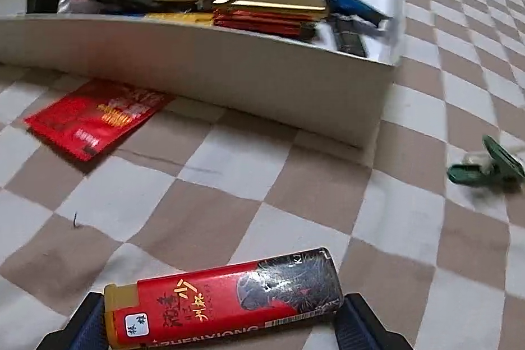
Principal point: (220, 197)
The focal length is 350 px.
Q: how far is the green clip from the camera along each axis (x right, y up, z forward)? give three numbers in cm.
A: [13.2, 1.7, 13.8]
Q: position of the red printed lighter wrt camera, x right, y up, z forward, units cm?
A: [0.0, -3.1, 10.6]
